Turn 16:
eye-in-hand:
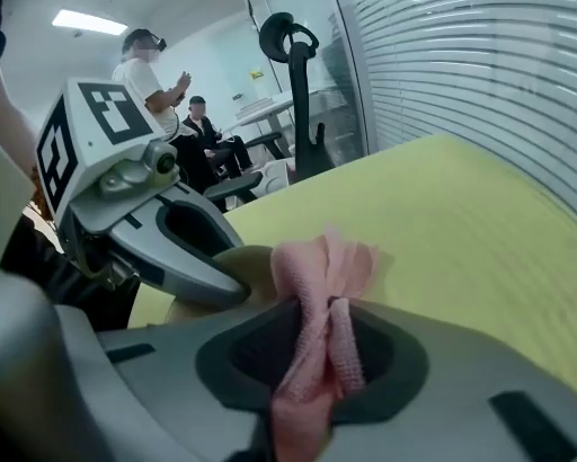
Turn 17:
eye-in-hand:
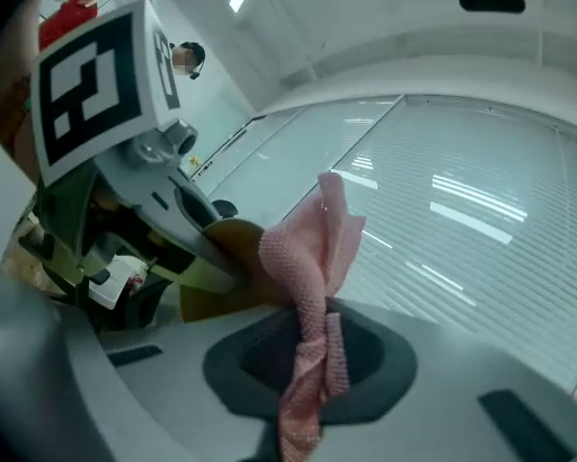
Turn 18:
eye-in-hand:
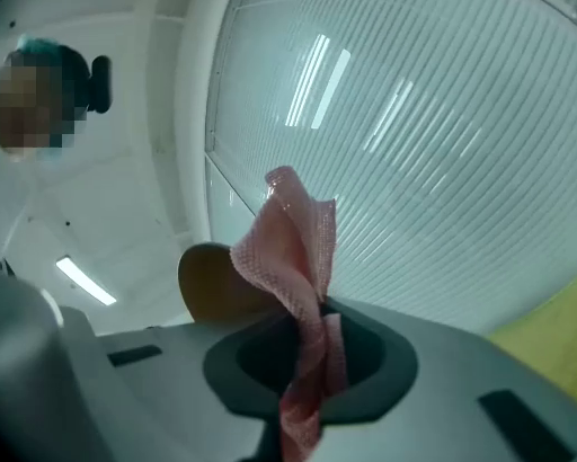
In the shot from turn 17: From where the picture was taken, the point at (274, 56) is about 2246 mm away.
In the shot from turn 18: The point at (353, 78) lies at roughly 293 mm from the camera.
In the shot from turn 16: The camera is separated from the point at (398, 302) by 109 mm.
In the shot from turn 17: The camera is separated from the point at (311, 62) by 1958 mm.
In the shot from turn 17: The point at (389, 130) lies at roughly 675 mm from the camera.
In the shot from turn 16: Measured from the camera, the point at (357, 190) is 199 mm away.
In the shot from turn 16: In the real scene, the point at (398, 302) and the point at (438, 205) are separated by 117 mm, point to point.
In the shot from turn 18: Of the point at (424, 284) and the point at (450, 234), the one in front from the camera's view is the point at (450, 234).
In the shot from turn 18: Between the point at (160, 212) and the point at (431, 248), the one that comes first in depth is the point at (431, 248).
